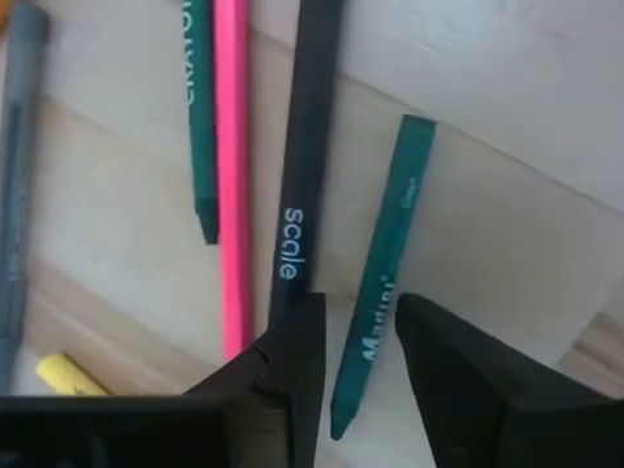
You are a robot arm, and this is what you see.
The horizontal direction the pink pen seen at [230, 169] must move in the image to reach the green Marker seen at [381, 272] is right.
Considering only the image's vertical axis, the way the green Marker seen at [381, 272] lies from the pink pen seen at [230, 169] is down.
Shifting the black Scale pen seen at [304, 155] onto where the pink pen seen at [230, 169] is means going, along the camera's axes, 0.7 inches left, 0.1 inches down and 0.2 inches forward.
